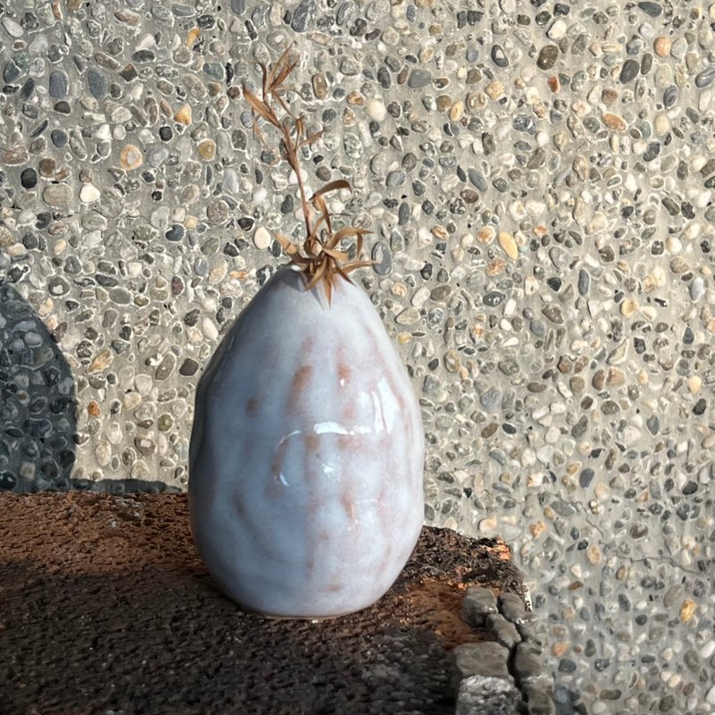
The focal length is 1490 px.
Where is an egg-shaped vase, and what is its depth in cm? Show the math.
Pixel: (307, 455)
Opposite edges: (301, 275), (304, 616)
Span in pixels = sqrt((304 - 301)^2 + (616 - 275)^2) = 341 px
Physical span: about 11.7 cm
Depth = focal length * physical span / span in pixels = 1490 * 11.7 / 341 = 51.1 cm
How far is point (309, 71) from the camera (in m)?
0.71
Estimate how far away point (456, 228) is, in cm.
73.3
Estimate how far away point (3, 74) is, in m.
0.69
